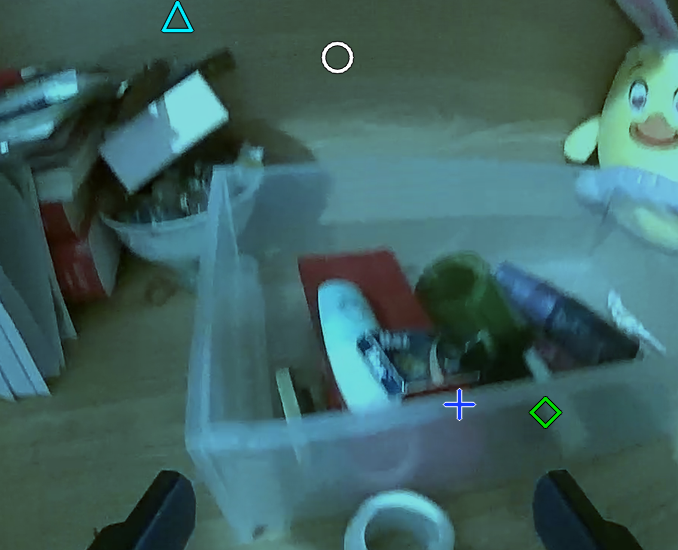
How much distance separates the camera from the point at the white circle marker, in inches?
12.3 inches

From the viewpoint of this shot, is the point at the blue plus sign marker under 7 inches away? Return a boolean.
true

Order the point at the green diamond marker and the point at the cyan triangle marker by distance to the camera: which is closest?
the point at the green diamond marker

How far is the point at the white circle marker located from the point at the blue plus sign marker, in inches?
10.8 inches

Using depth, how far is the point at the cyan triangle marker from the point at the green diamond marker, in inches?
12.3 inches

